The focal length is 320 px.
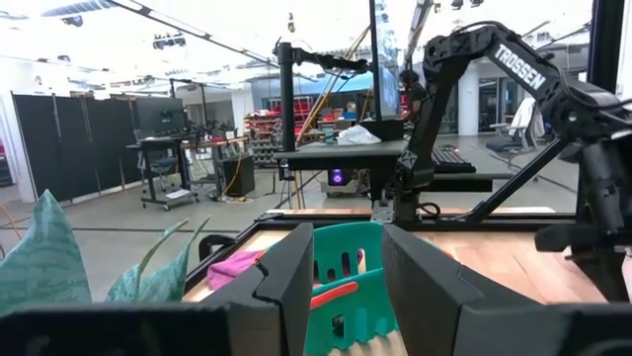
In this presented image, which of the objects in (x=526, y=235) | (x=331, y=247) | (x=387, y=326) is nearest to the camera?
(x=387, y=326)

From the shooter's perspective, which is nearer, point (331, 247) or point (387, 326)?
point (387, 326)

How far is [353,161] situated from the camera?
1.09 meters

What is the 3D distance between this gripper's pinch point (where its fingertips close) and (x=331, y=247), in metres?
0.39

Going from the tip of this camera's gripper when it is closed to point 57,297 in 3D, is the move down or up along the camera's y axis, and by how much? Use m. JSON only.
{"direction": "down", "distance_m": 0.052}

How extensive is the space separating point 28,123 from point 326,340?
15.917 feet

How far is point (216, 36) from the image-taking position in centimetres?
453.5

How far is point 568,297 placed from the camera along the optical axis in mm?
440

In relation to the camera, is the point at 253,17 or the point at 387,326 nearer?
the point at 387,326

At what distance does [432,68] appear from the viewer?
0.60 meters

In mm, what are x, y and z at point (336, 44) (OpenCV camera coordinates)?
(253, -1974, 4632)

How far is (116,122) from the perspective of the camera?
4601mm

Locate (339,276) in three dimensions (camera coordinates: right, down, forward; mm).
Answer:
(31, 145, 486)

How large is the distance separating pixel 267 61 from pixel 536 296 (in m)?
5.04

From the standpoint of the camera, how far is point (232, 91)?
16.954 feet

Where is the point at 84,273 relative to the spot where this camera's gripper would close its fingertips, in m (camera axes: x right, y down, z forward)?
(-0.165, 0.042, 0.099)

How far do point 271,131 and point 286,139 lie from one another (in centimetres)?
359.9

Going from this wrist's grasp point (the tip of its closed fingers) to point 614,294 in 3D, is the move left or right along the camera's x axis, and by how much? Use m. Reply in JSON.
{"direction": "right", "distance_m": 0.322}

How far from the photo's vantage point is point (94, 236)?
307.7 cm

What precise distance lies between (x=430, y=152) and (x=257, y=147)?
14.110 feet

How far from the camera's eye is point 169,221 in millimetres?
3393

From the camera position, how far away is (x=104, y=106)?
175.34 inches

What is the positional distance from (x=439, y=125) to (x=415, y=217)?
21.4cm

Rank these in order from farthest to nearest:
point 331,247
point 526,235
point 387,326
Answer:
point 526,235
point 331,247
point 387,326

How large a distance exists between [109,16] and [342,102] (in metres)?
3.60

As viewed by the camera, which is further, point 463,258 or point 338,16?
point 338,16

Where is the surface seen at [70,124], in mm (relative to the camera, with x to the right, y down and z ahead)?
(-3207, -735, 4086)
